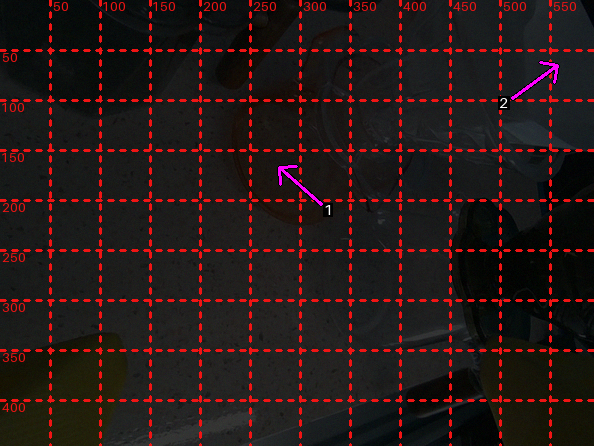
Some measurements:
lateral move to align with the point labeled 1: 1.8 centimetres to the left
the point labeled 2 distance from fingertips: 18.4 centimetres
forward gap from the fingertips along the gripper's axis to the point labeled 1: 19.3 centimetres
